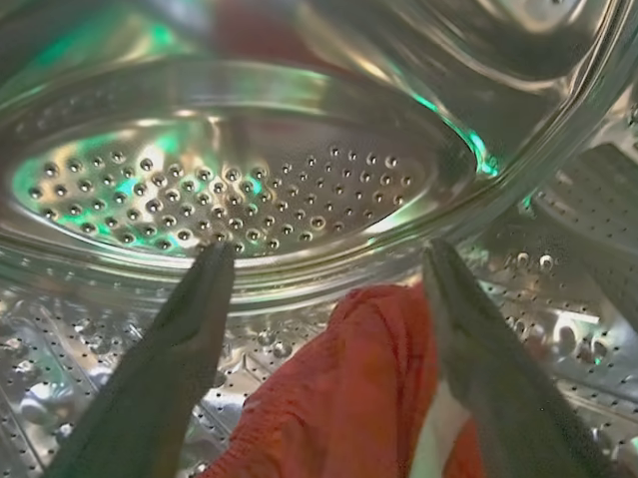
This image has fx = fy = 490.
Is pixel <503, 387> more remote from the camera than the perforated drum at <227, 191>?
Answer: no
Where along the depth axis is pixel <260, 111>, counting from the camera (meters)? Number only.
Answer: 0.306
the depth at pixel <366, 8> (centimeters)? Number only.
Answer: 26.1
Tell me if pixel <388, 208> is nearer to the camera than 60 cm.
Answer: yes
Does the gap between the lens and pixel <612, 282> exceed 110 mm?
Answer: yes
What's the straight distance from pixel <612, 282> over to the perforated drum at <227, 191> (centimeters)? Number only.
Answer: 23.7
